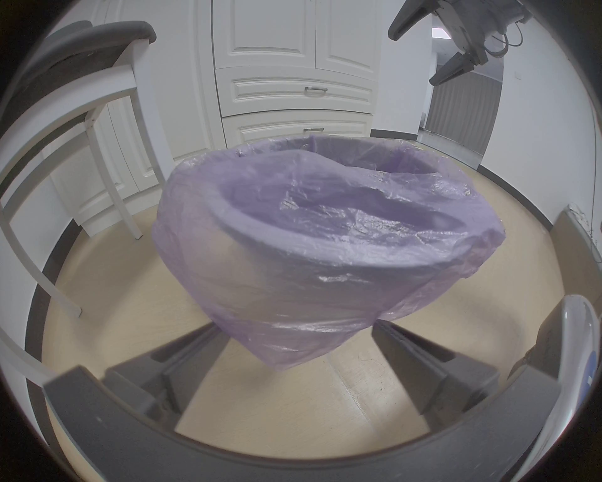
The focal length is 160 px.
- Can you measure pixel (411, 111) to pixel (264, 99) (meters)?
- ~2.082m.
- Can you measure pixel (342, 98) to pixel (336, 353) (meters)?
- ~0.943m.
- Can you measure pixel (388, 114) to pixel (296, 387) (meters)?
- ~2.182m.
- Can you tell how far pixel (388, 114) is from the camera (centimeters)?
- ~133.7cm.
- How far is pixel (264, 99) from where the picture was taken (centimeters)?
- ~48.7cm.
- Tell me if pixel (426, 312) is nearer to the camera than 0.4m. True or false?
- True.
